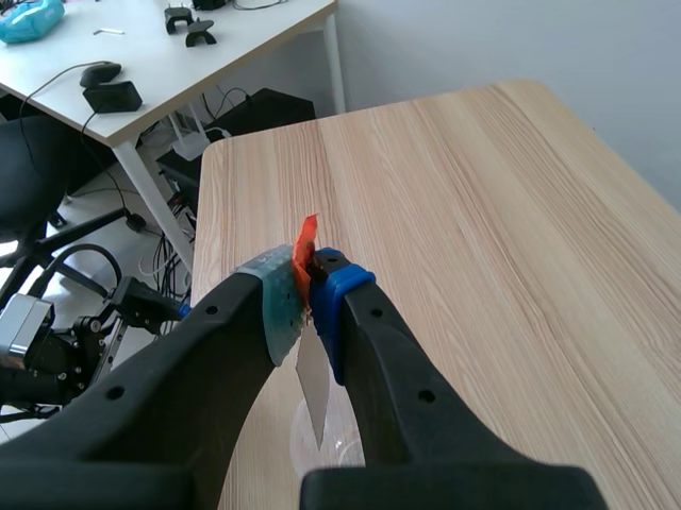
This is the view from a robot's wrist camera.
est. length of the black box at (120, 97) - 10.7 cm
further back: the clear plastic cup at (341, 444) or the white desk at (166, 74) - the white desk
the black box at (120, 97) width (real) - 5.5 cm
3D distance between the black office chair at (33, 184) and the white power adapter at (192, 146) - 42.5 cm
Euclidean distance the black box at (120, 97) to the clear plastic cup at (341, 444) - 78.0 cm
